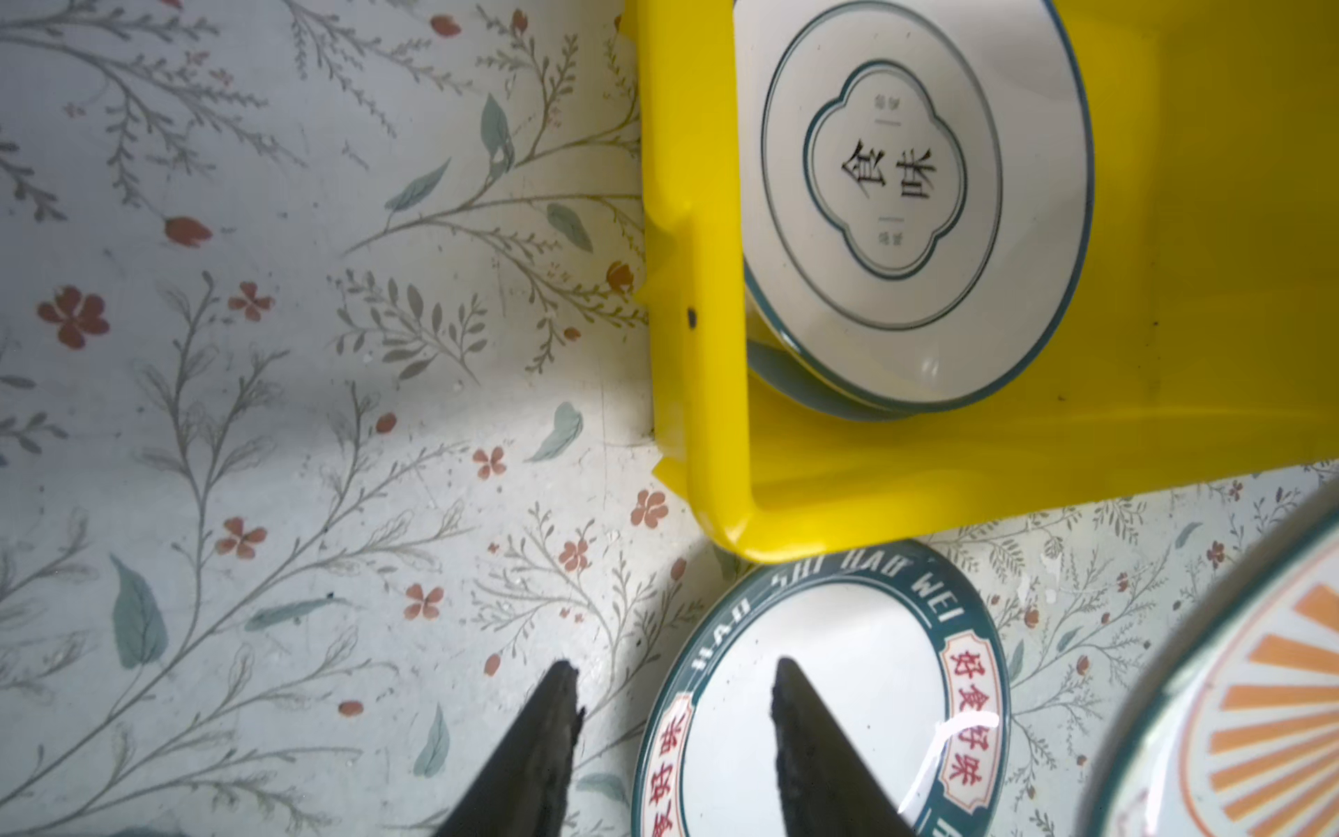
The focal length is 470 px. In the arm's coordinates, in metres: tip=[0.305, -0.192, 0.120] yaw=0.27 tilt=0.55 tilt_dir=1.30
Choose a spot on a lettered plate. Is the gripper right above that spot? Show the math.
Lettered plate: pixel (834, 653)
Going straight down, the gripper lands at: (588, 548)
Gap right in the image ≈ 0.117 m
Gap up in the image ≈ -0.055 m
Image right, in the arm's axes = (cos(yaw), sin(yaw)) = (cos(0.27), sin(0.27)) = (0.964, 0.267)
Image up, in the arm's axes = (-sin(yaw), cos(yaw)) = (-0.267, 0.964)
Move = gap right × image right + gap up × image up = 0.117 × (0.964, 0.267) + (-0.055) × (-0.267, 0.964) = (0.127, -0.022) m
Goal = tip + move = (0.305, -0.192) + (0.127, -0.022) = (0.432, -0.214) m
Distance to move = √(0.127² + (-0.022)²) = 0.129 m
Lined up (within 0.02 m)? 0.129 ≥ 0.02, so no
